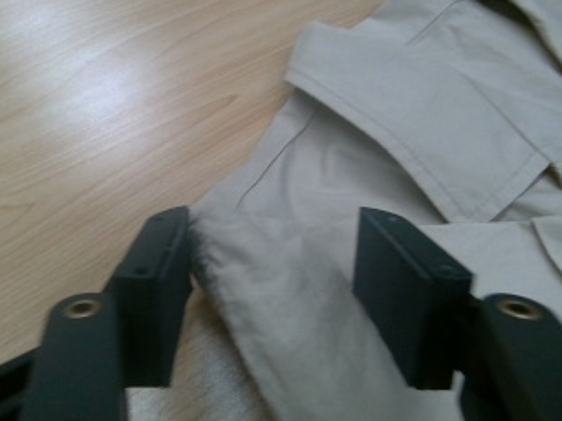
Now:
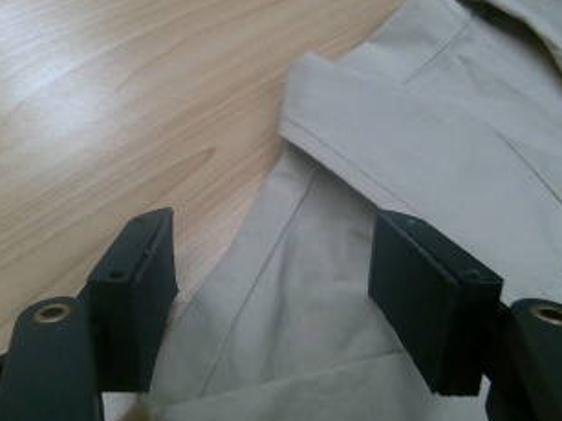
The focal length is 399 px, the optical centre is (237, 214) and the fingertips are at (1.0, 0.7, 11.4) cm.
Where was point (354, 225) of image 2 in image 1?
[342, 147]
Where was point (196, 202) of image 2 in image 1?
[219, 131]
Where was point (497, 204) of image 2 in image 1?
[457, 126]
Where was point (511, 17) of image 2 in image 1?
out of view
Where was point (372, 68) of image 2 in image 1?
[372, 37]
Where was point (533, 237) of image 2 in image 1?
[487, 152]
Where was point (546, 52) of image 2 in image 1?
[528, 25]
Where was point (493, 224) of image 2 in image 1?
[452, 140]
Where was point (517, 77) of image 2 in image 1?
[499, 43]
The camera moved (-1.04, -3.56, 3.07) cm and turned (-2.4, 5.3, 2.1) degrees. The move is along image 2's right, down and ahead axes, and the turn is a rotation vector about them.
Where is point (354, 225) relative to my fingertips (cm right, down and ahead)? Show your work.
In image 1: (342, 147)
Lens distortion: small
Without the rotation = (342, 147) rotated by (2.4, -5.3, -2.1) degrees = (301, 128)
Parallax in y = 128 - 225 = -97 px
Pixels from centre = 128 - 214 = -86 px
Depth = (focal length * move down - pixels from centre * move ahead) / parallax = (399 * (-3.56) - (-86) * 3.07) / (-97) = (-1420.44 - (-264.02)) / (-97) = -1156.42 / (-97) = 11.9 cm
Right of the camera = (x - centre x) * depth / focal length = (354 - 237) * 11.9 / 399 = 3.5 cm
Down from the camera = (y - centre y) * depth / focal length = (225 - 214) * 11.9 / 399 = 0.3 cm
Offset = (right, down, depth) - fingertips = (3.5, 0.3, 11.9) - (1.0, 0.7, 11.4) = (2.5, -0.4, 0.5) cm
Is that point where the fingertips would close? maybe
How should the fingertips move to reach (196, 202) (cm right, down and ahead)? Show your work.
In image 1: (219, 131)
Lens distortion: small
Without the rotation = (219, 131) rotated by (2.4, -5.3, -2.1) degrees = (178, 114)
Parallax in y = 114 - 202 = -88 px
Pixels from centre = 114 - 214 = -100 px
Depth = (focal length * move down - pixels from centre * move ahead) / parallax = (399 * (-3.56) - (-100) * 3.07) / (-88) = (-1420.44 - (-307)) / (-88) = -1113.44 / (-88) = 12.7 cm
Right of the camera = (x - centre x) * depth / focal length = (196 - 237) * 12.7 / 399 = -1.3 cm
Down from the camera = (y - centre y) * depth / focal length = (202 - 214) * 12.7 / 399 = -0.4 cm
Offset = (right, down, depth) - fingertips = (-1.3, -0.4, 12.7) - (1.0, 0.7, 11.4) = (-2.3, -1.1, 1.3) cm
Is that point where the fingertips would close? no
